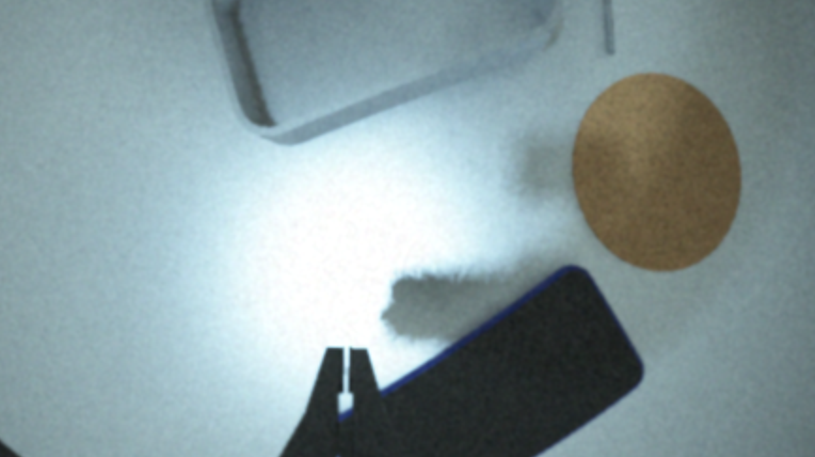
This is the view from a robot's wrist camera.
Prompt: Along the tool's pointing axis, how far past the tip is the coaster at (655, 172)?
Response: 1.9 cm

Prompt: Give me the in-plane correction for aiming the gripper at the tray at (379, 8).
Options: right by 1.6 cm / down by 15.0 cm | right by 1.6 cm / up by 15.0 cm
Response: right by 1.6 cm / up by 15.0 cm

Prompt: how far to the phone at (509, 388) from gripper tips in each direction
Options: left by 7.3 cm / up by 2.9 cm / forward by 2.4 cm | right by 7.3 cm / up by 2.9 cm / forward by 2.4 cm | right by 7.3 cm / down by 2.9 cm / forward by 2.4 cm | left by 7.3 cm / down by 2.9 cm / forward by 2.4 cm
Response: right by 7.3 cm / down by 2.9 cm / forward by 2.4 cm

